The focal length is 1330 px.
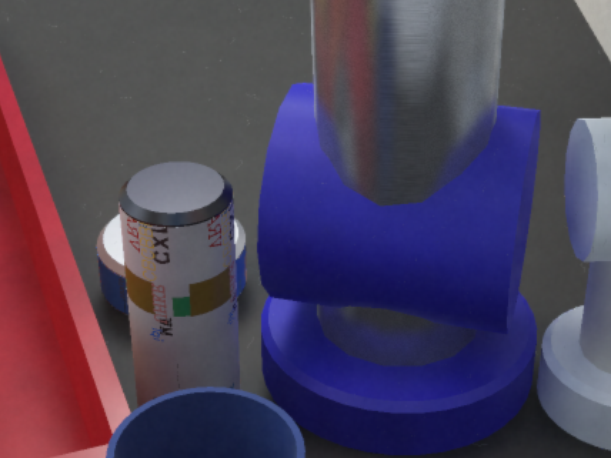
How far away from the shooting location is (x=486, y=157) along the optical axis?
60.1 centimetres

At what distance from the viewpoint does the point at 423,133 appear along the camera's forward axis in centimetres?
57.5

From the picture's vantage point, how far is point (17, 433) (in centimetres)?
66.5

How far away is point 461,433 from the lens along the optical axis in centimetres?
65.1

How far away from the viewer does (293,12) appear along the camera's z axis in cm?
109.1

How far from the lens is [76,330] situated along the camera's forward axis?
2.039ft

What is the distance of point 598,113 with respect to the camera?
946mm

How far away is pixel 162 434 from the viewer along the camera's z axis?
0.537 m
